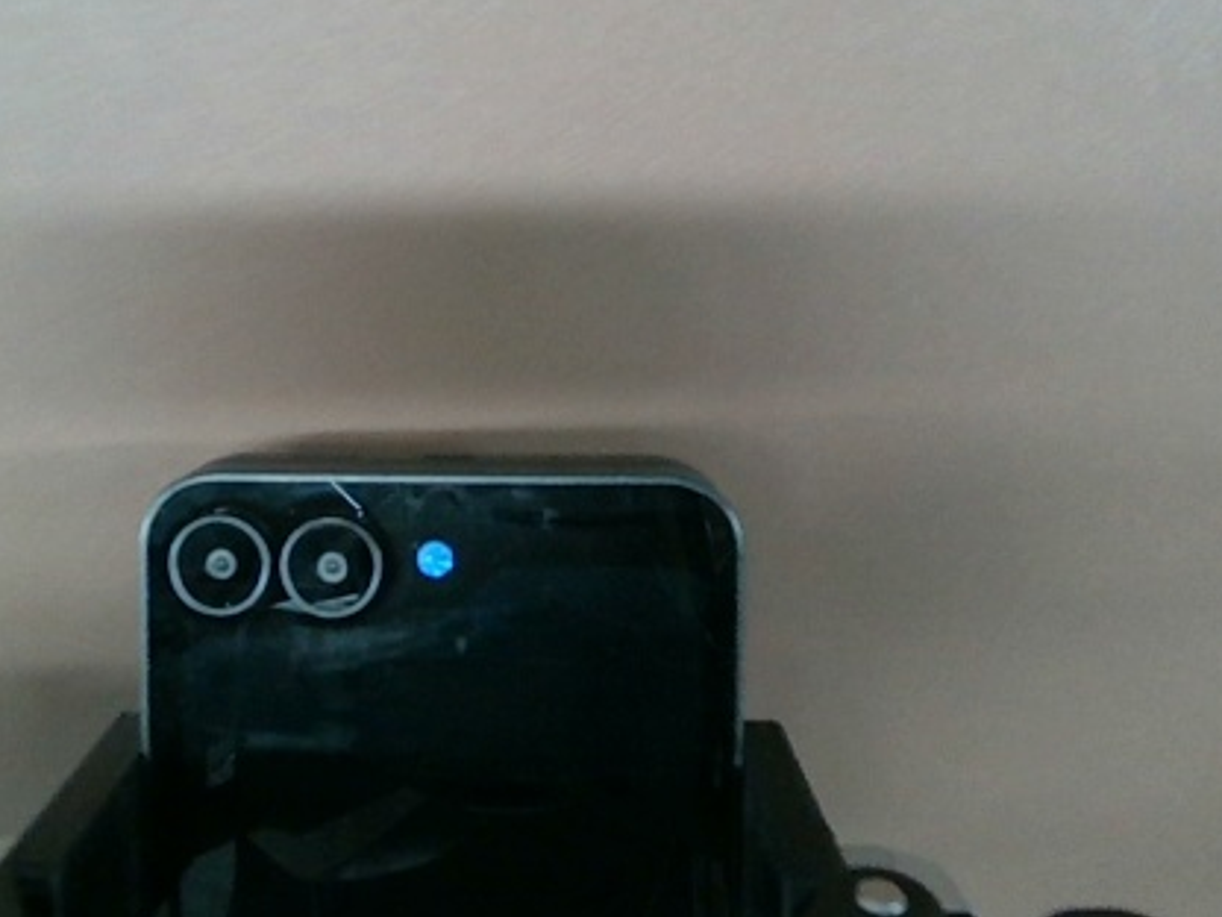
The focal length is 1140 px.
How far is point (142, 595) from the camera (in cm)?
13.3
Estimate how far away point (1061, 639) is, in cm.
19.7
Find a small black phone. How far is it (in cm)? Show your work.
Location: (447, 677)
Opposite edges: (145, 740), (738, 740)
Size in the image = 738 - 145 = 593 px
Real size ≈ 6.9 cm
Depth = focal length × real size / size in the image = 1140 × 6.9 / 593 = 13.3 cm
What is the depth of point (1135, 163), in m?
0.182
